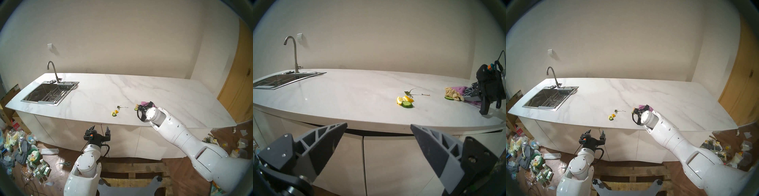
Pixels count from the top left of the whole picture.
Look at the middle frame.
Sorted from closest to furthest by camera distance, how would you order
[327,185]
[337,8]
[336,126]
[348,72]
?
[336,126] → [327,185] → [348,72] → [337,8]

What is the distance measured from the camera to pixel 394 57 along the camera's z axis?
103.6 centimetres

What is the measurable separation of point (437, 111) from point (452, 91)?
15.8cm

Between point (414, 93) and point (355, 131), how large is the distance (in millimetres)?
248

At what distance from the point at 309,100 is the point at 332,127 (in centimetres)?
21.0

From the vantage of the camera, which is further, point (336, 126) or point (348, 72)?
point (348, 72)

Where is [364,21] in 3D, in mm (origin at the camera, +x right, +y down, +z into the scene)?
(-149, -784, 896)

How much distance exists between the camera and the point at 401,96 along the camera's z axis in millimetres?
306

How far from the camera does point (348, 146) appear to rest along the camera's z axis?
17.3 cm

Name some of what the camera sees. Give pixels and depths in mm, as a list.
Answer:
- cabinet doors (390, 157): 175 mm

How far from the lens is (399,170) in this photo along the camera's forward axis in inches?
7.11

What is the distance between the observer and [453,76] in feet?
3.624

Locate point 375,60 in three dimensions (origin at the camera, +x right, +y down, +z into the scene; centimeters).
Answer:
(-3.9, -41.2, 104.8)

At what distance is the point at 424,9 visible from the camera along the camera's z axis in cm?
83.2

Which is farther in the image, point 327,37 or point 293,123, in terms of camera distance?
point 327,37

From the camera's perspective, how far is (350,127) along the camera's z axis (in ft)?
0.588

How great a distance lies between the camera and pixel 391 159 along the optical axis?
0.577ft

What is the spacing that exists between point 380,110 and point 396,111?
0.039 meters
